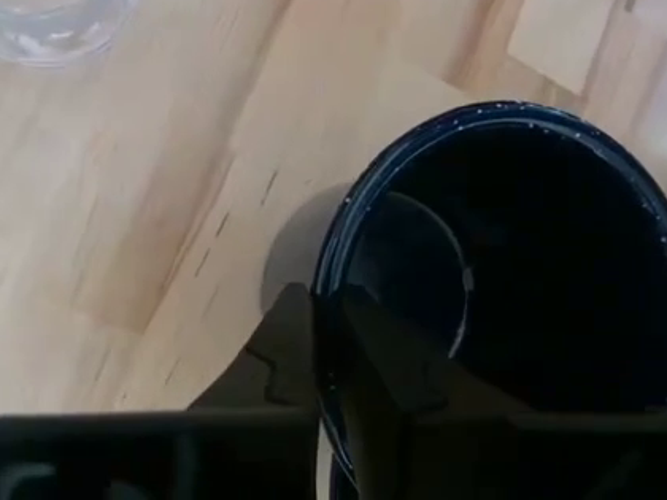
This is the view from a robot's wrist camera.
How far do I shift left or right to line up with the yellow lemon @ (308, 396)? I can't find the yellow lemon in this picture.
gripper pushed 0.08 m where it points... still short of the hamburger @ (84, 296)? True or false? I can't spot any hamburger.
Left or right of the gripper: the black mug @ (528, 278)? right
